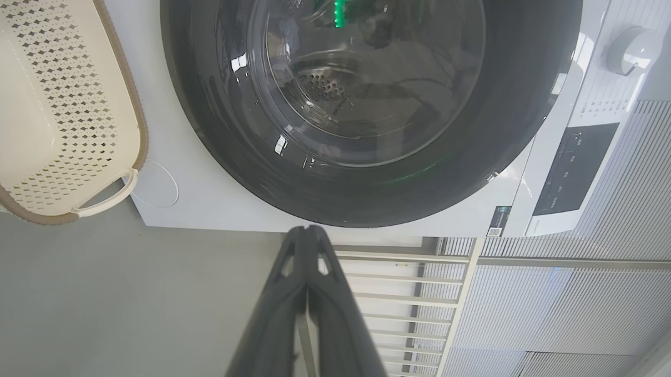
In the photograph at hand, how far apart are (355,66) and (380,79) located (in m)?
0.040

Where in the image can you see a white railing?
(402, 300)

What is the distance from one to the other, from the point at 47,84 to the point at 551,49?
24.94 inches

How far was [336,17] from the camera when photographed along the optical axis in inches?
15.64

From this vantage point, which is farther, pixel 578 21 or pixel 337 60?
pixel 337 60

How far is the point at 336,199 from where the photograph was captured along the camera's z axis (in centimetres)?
45.4

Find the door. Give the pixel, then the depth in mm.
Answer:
(215, 119), 394 mm

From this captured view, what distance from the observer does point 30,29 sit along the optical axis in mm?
349

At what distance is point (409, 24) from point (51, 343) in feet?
2.185

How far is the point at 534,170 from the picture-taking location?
1.475 feet

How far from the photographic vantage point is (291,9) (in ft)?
1.285

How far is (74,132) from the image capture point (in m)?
0.412

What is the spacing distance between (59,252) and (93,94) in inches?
9.53

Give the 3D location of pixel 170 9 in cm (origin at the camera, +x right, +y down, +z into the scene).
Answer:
(-18.9, -20.7, 33.1)

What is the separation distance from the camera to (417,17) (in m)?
0.380

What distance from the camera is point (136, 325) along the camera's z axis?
0.582 metres

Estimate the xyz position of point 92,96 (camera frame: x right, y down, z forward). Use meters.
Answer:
(-0.339, -0.129, 0.398)

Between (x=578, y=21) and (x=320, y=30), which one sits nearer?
(x=578, y=21)
